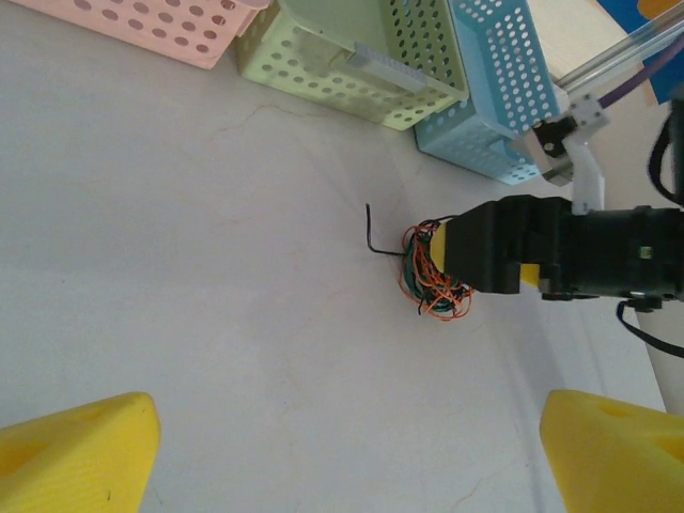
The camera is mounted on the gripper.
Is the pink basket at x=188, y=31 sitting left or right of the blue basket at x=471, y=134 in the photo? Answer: left
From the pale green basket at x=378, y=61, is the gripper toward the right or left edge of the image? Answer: left
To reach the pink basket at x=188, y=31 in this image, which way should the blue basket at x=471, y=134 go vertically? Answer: up
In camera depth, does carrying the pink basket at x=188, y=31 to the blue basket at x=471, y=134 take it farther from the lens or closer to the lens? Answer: farther
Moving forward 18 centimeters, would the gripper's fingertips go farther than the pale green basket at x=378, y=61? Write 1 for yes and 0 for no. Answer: 0
